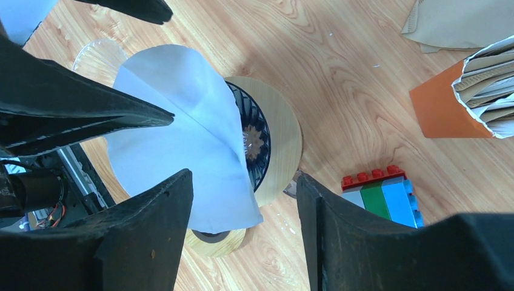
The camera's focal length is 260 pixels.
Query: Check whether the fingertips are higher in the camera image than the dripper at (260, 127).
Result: no
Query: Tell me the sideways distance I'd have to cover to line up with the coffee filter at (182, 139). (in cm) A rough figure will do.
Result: left by 4 cm
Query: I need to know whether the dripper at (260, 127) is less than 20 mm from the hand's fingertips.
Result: no
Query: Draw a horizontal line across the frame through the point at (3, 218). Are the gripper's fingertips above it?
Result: yes
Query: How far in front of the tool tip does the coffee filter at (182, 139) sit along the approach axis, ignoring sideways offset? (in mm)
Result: 23 mm
